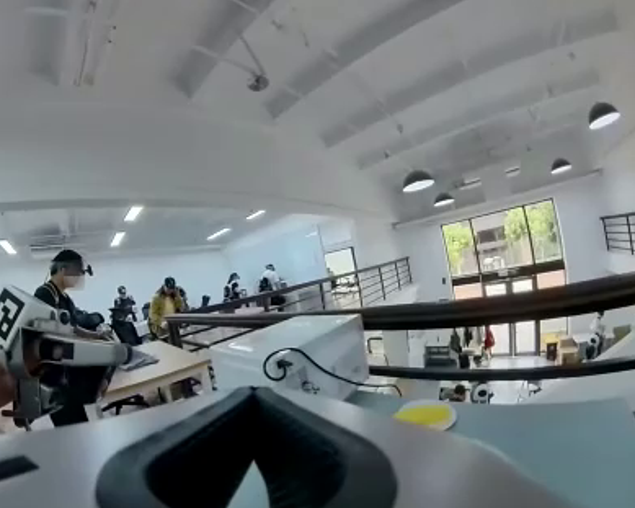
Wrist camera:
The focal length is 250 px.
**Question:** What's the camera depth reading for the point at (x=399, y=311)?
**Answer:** 0.80 metres.

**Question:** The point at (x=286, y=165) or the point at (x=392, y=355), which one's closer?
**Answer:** The point at (x=286, y=165) is closest.

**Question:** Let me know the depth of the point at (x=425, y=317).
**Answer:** Depth: 0.74 metres.

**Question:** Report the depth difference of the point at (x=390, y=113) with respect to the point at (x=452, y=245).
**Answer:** I'd say -3.11 metres.

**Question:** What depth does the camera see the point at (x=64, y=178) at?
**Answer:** It's about 1.36 metres away.

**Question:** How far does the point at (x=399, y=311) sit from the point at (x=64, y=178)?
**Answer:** About 2.57 metres.

